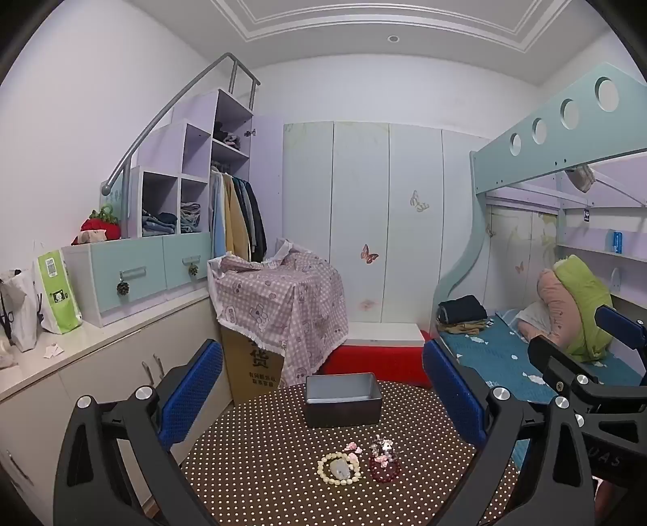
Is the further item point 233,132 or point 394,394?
point 233,132

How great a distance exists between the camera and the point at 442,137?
59.30 inches

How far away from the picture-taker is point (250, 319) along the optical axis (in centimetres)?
112.1

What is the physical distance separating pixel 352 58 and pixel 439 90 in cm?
76.3

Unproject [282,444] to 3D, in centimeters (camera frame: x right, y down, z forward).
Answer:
(-7.5, 31.2, 36.8)

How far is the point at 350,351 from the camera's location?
4.925ft

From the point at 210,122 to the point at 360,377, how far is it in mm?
1500

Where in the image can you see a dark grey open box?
(343, 400)

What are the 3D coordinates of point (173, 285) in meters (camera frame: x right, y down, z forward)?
(-0.700, 0.067, 1.008)

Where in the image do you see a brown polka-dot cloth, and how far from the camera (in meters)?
(275, 453), 0.345 meters

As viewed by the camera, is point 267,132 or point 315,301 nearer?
point 315,301

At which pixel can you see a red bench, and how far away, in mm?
(376,360), 1483 mm

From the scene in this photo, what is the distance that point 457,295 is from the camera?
1657 mm

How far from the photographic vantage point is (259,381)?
3.989 ft

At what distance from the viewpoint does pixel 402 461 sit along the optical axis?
1.045 feet

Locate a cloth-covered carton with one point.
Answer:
[279,299]

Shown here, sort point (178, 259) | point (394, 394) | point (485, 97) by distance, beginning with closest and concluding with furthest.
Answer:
point (394, 394)
point (178, 259)
point (485, 97)

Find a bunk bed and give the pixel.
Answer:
(525, 355)

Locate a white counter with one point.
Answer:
[81,343]

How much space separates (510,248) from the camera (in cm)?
151.9

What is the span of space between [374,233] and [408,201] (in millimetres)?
333

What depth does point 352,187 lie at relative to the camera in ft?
5.546

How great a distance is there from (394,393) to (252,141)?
1851 millimetres
